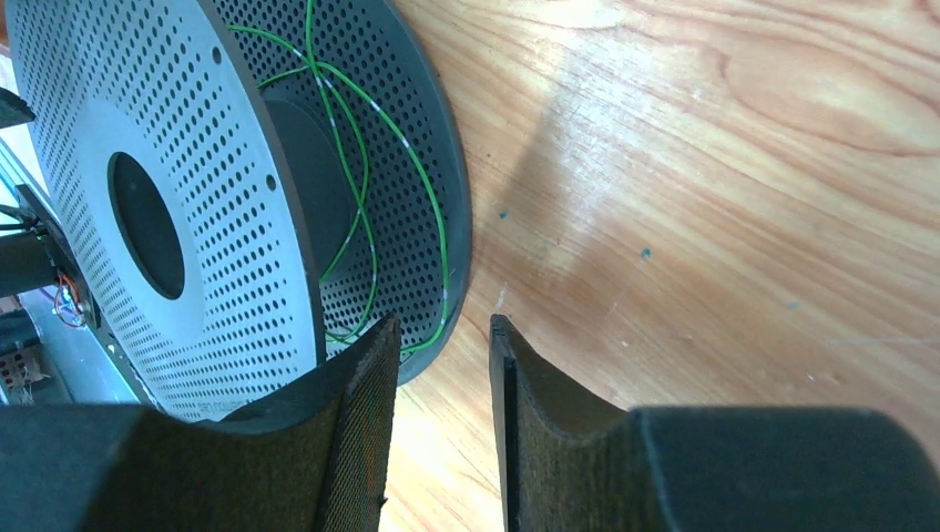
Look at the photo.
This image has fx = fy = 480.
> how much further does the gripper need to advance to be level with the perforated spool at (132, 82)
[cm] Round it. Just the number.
5
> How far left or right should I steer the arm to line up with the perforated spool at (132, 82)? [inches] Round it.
left by 4
